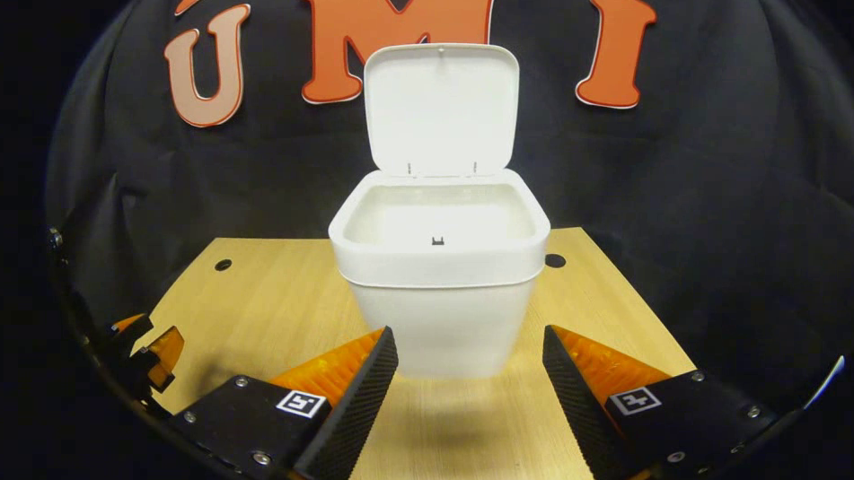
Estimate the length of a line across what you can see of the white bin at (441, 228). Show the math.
True span ≈ 19.9 cm
Opposite edges: (339, 210), (541, 210)
Apparent span = 541 - 339 = 202 px
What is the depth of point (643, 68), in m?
0.44
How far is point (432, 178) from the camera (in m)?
0.39
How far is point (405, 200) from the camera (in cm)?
39.7
